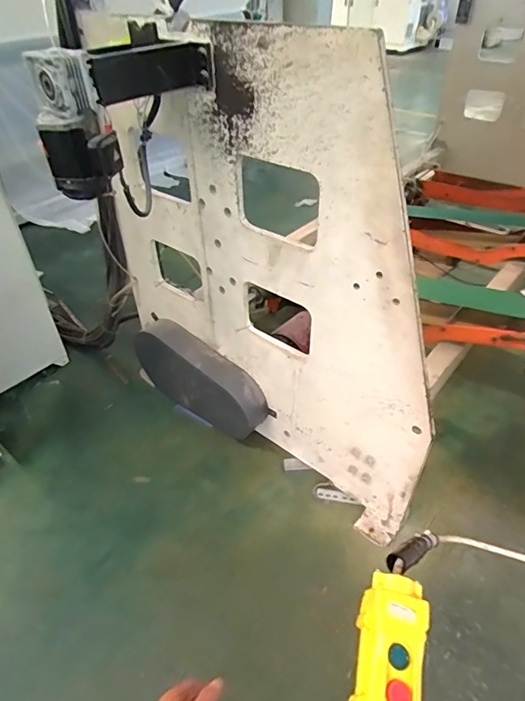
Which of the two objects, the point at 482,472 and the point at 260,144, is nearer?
the point at 260,144

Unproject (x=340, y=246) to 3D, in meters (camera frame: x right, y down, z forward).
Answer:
(0.214, -0.287, 1.235)

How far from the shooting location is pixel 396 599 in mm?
463

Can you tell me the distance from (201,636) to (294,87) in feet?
6.142

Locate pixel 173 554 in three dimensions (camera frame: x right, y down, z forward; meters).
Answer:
(-0.368, 0.844, 1.855)

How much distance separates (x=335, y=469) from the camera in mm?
1852

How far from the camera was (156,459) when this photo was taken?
6.956ft

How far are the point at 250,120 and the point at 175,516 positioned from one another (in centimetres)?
155.8

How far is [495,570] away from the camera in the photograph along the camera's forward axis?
1.640m

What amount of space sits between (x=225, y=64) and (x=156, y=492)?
5.451 ft

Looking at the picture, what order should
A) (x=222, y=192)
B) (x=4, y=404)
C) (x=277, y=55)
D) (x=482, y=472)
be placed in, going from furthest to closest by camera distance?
(x=4, y=404)
(x=482, y=472)
(x=222, y=192)
(x=277, y=55)

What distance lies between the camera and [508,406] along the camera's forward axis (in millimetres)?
2266

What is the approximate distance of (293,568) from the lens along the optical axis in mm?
1833

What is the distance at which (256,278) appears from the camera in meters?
1.643

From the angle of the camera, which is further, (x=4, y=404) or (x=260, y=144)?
(x=4, y=404)

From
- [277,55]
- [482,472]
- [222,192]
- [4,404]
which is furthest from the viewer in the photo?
[4,404]

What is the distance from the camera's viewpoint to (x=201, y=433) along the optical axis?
2160mm

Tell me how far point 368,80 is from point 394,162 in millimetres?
180

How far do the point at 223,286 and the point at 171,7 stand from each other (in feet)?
2.885

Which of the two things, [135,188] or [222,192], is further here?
[135,188]

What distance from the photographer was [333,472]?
187.9 cm

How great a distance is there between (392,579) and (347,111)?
3.227 feet

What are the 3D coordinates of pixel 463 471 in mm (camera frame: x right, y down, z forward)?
(896, 538, 1998)
